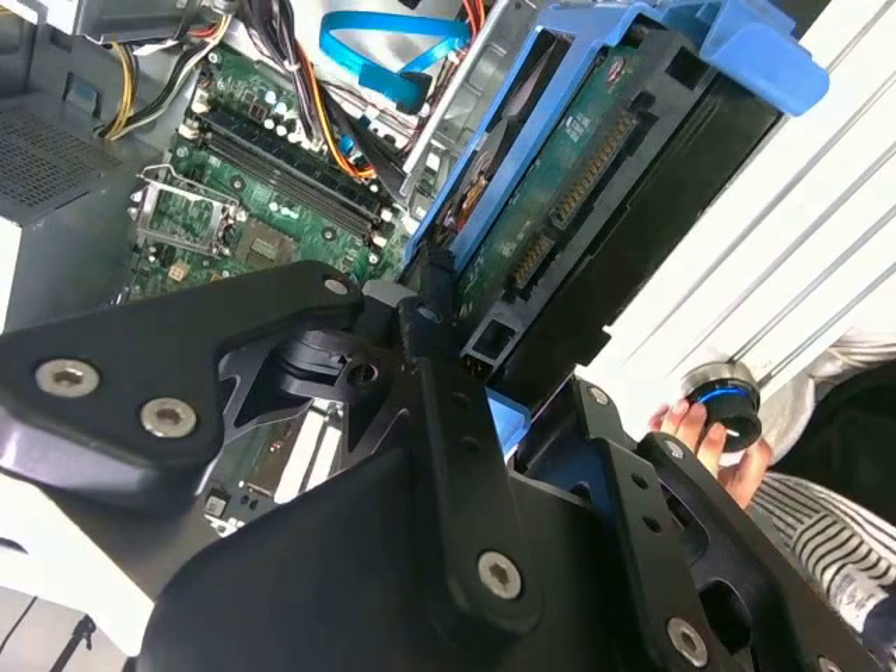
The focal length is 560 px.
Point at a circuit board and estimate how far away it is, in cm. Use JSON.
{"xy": [567, 167], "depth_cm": 11.0}
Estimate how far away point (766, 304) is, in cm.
45.7
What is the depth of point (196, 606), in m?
0.053
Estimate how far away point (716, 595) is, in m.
0.095
